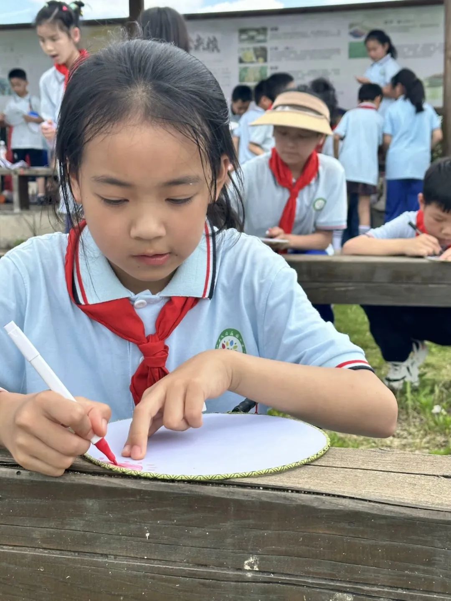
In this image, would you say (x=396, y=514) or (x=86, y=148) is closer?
(x=396, y=514)

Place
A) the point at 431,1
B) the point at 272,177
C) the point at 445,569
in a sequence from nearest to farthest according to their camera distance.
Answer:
the point at 445,569
the point at 272,177
the point at 431,1

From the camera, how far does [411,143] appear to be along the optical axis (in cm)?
638

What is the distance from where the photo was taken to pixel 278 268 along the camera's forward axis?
4.50ft

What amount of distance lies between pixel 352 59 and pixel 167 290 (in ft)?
22.9

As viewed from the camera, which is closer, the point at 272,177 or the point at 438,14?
the point at 272,177

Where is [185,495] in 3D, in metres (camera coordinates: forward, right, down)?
(0.77, -0.04, 0.22)

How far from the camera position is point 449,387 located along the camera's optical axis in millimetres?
3637

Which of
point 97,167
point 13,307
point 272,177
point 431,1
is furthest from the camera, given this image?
point 431,1

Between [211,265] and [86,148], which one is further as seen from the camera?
[211,265]

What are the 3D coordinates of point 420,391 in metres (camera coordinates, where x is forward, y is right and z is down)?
(3.56, 1.01, 0.47)

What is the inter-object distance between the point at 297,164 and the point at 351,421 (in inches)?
105

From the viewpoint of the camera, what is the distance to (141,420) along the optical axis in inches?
35.5

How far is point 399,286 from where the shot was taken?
9.66 feet

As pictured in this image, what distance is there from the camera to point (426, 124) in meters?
6.41

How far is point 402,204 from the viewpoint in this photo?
21.8ft

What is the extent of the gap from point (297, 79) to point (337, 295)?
538 cm

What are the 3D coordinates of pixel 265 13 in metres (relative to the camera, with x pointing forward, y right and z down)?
(7.66, 0.44, -3.20)

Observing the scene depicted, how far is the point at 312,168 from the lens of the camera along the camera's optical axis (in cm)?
361

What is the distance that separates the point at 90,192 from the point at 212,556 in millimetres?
597

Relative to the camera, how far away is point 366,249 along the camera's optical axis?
3123mm

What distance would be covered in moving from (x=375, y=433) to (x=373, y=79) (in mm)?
6609

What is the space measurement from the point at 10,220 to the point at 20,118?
2.01 metres
